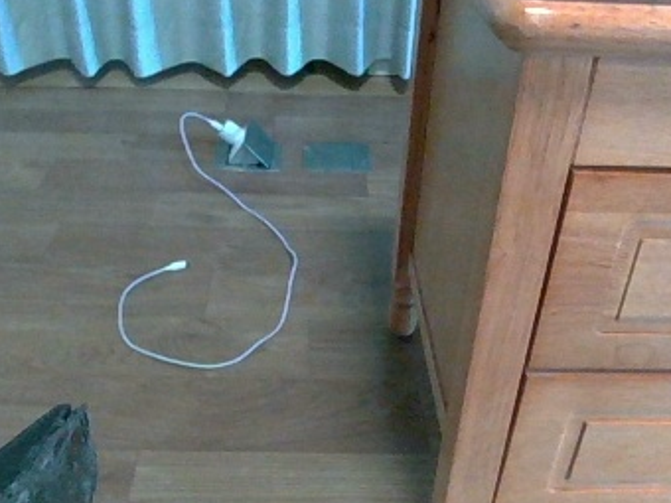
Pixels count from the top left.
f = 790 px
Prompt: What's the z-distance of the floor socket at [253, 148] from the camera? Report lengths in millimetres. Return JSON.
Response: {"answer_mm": 1423}

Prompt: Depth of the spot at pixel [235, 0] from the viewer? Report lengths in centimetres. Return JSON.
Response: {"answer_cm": 165.0}

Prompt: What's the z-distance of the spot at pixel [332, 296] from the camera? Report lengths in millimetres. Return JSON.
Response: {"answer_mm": 1064}

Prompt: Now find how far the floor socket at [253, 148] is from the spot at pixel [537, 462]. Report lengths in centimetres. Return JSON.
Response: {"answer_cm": 95.9}

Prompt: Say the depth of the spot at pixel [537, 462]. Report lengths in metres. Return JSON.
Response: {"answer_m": 0.576}

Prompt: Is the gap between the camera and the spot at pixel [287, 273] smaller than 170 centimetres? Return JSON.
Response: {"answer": true}

